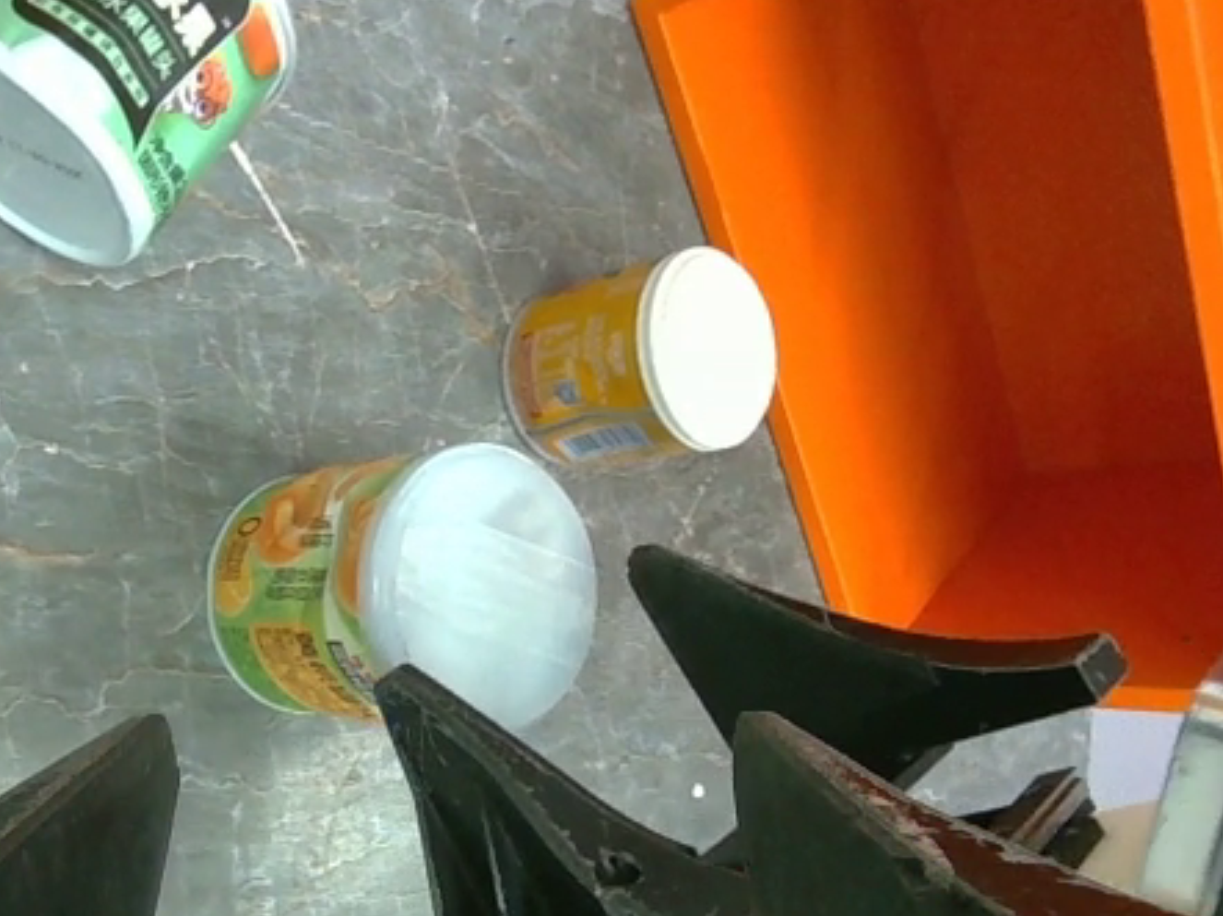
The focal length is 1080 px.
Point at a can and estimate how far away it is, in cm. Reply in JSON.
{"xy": [648, 363], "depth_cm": 34.2}
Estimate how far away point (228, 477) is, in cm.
31.9
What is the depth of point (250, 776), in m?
0.323
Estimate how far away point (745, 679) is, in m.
0.290
